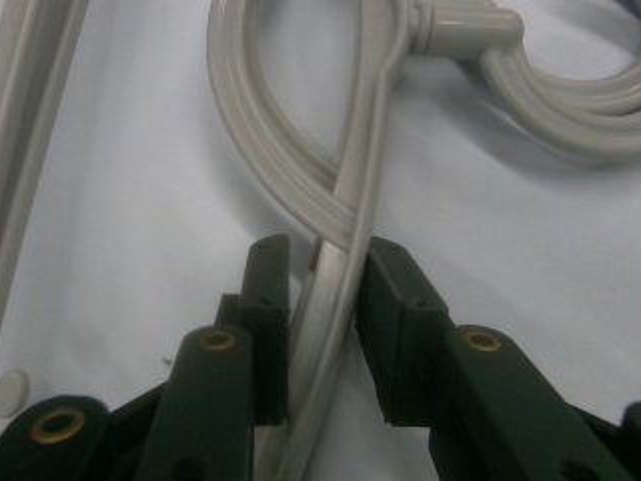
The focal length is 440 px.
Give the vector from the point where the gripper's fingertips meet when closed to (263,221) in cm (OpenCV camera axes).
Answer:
(-1.5, -1.2, 1.0)

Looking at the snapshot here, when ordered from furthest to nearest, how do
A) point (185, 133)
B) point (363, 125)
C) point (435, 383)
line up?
point (185, 133)
point (363, 125)
point (435, 383)

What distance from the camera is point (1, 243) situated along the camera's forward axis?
98mm

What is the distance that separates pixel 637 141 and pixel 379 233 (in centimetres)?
6.9

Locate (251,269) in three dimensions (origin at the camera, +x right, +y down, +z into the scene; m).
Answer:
(-0.013, 0.005, 0.081)

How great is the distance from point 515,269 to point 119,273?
0.350 ft

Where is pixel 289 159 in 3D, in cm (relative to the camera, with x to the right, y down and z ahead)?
(-0.8, -2.0, 10.5)

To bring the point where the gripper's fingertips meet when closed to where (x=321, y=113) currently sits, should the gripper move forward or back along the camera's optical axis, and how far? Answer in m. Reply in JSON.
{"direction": "forward", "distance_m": 0.020}

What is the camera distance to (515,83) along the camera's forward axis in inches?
4.69

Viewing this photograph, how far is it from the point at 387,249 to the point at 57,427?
6.2 centimetres

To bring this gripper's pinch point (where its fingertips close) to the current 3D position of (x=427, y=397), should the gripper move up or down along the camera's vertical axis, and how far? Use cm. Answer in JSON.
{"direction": "down", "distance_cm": 1.9}

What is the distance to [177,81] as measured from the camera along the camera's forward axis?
0.457ft

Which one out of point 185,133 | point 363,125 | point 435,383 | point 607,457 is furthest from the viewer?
point 185,133

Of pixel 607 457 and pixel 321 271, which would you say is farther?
pixel 321 271

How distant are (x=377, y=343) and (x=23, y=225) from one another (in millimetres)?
92

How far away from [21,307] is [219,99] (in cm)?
8.2

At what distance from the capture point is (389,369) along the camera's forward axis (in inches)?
2.87

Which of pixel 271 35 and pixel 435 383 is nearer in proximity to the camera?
pixel 435 383

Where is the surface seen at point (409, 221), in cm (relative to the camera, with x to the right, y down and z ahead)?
(2.4, -0.5, 12.0)

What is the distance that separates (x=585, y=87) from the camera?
127 millimetres

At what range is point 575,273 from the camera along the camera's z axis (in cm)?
11.4

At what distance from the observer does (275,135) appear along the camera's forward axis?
0.11 meters

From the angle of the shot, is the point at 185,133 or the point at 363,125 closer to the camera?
the point at 363,125

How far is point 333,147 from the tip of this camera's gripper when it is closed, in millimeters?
38

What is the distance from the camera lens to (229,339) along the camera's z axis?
6.6cm

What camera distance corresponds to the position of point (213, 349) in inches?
2.50

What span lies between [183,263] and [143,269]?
0.01m
